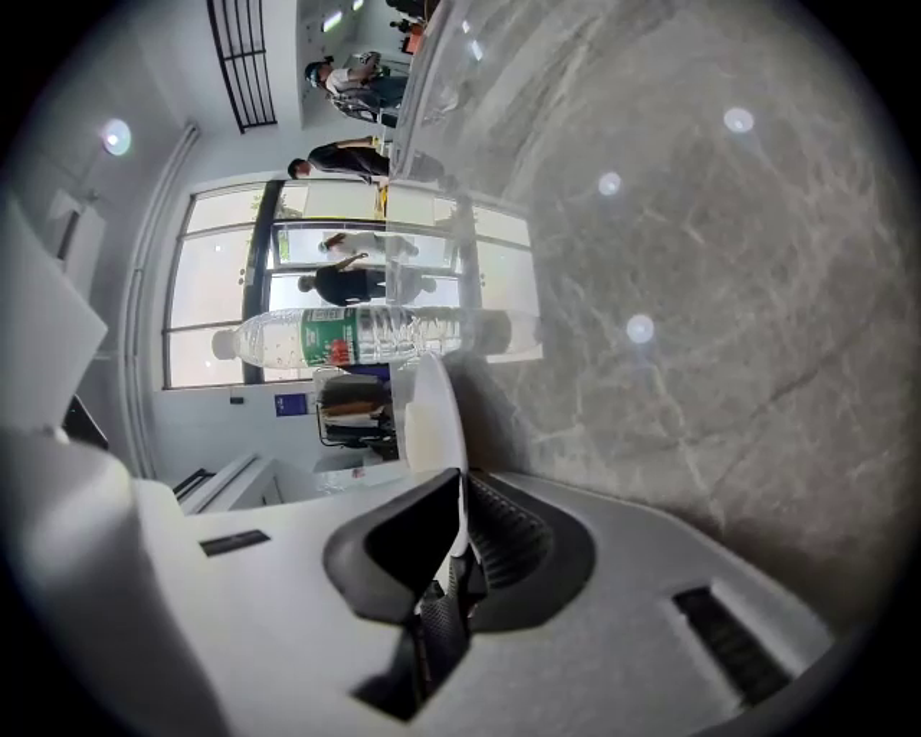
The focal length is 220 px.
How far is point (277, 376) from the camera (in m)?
2.832
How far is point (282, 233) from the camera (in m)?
2.828
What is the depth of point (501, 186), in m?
0.095
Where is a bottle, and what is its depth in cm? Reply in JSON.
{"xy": [376, 334], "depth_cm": 21.7}
